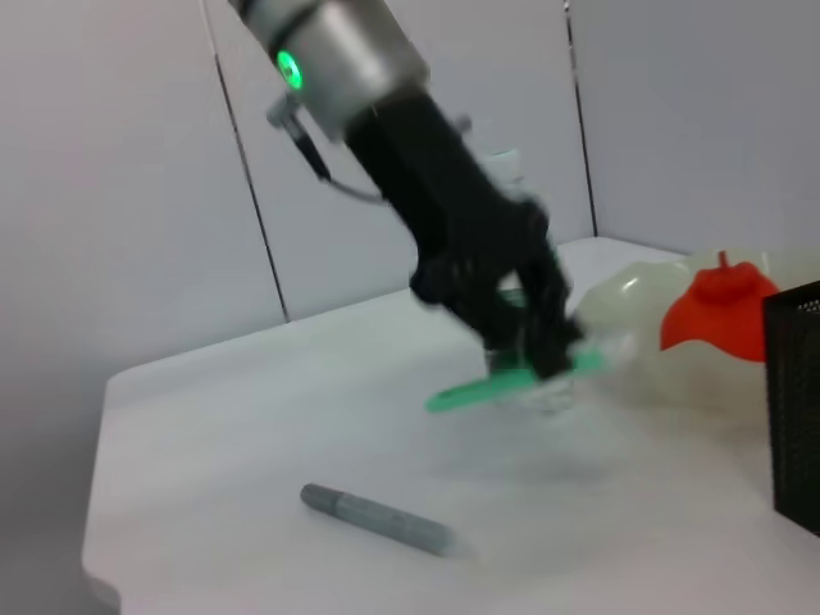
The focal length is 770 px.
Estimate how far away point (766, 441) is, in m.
0.447
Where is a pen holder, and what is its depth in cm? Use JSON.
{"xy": [792, 313], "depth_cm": 33.1}
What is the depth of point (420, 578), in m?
0.387
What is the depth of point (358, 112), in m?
0.359
